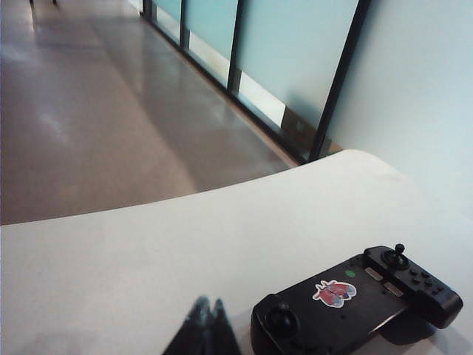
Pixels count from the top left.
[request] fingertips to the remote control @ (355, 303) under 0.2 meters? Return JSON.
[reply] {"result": false}
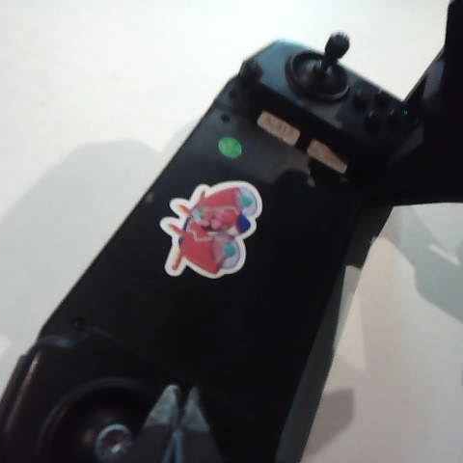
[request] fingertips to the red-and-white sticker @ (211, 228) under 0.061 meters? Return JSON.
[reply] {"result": false}
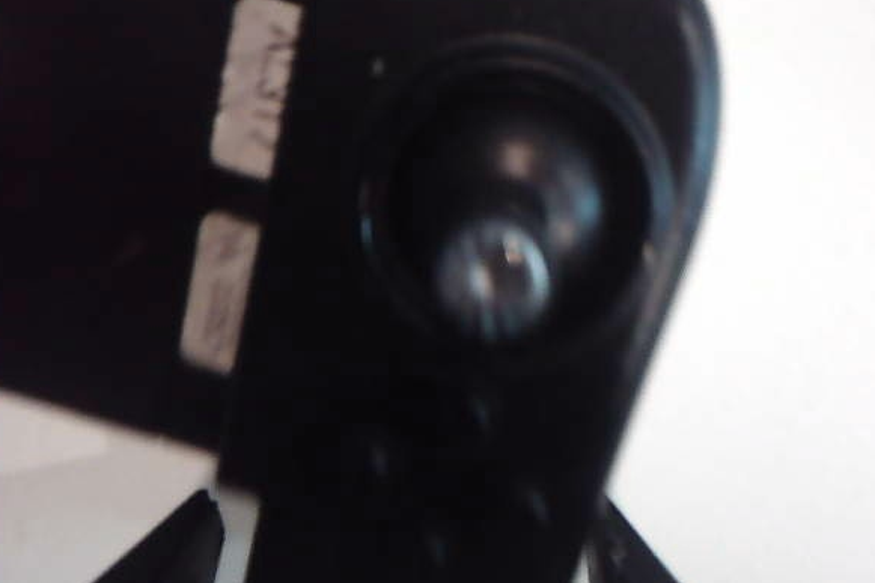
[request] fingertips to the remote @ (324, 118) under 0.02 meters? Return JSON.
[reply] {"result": false}
